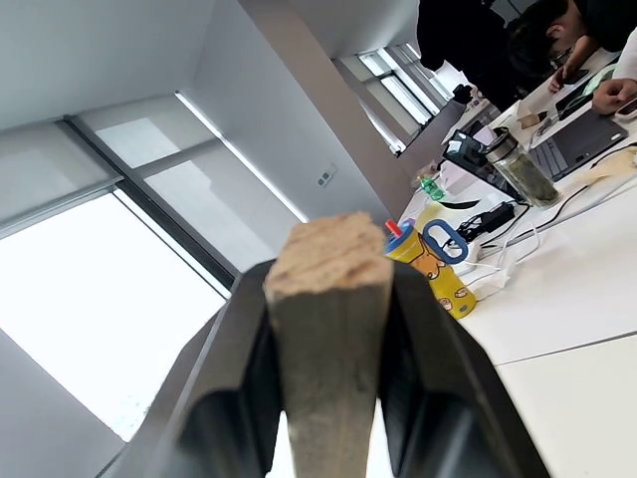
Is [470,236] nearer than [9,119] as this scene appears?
Yes

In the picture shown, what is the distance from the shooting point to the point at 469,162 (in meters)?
0.803

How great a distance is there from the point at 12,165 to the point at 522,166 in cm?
258.0

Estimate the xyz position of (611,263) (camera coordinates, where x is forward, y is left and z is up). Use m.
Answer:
(0.423, -0.404, -0.014)

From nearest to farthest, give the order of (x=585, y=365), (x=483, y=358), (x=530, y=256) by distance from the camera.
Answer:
(x=483, y=358) < (x=585, y=365) < (x=530, y=256)

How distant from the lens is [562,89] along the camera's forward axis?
1243 mm

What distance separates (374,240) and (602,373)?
40.0cm

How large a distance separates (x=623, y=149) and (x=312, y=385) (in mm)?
811

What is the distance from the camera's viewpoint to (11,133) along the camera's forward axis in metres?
1.832

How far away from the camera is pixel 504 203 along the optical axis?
0.800 m

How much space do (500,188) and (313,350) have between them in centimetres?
87.7

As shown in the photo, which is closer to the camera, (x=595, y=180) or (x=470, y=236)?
(x=595, y=180)

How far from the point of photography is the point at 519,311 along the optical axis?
1.616 feet

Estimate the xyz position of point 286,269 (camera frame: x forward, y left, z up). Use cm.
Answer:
(6.7, 0.8, -0.4)

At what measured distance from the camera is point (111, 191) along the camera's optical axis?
2124 mm

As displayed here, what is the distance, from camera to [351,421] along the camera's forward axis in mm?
78

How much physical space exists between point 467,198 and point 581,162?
48.3 cm

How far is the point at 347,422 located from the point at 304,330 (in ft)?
0.104

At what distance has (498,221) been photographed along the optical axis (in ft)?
2.567

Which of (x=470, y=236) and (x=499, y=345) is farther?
(x=470, y=236)

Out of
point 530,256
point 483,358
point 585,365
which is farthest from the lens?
point 530,256

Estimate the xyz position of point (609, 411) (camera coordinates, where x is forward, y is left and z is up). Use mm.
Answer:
(288, -276, -154)

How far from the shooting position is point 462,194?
48.99 inches
